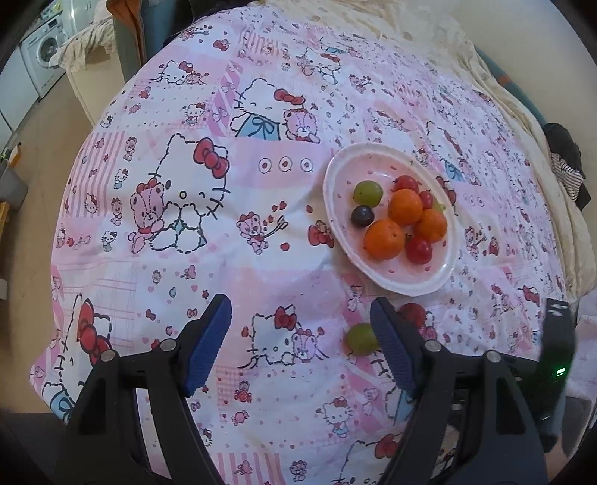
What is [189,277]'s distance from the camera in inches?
6.63

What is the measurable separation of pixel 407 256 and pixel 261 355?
0.633 ft

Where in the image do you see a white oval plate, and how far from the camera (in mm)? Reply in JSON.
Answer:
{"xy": [338, 209], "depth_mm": 242}

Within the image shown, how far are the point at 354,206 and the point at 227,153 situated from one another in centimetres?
15.3

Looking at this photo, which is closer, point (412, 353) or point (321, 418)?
point (412, 353)

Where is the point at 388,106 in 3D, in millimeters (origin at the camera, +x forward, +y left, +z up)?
(346, -162, 241)

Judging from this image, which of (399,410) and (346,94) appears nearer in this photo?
(399,410)

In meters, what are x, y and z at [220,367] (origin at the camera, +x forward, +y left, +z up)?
(0.158, 0.065, -0.105)

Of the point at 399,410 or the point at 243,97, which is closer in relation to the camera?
the point at 399,410

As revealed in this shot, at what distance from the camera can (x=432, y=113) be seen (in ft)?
1.231

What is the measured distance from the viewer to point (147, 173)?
0.186 meters

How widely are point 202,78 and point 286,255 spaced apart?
26.0 cm

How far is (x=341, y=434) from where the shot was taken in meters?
0.136

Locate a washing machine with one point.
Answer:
(43, 56)

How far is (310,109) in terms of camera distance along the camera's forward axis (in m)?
0.277

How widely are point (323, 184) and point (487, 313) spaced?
29.0 centimetres

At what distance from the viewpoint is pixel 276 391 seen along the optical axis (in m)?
0.162

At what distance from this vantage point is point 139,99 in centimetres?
18.9

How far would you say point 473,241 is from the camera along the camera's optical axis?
287 mm

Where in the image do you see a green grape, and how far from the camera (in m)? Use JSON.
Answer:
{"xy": [368, 192], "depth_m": 0.246}

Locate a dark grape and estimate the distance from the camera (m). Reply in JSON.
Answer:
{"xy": [362, 216], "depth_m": 0.240}
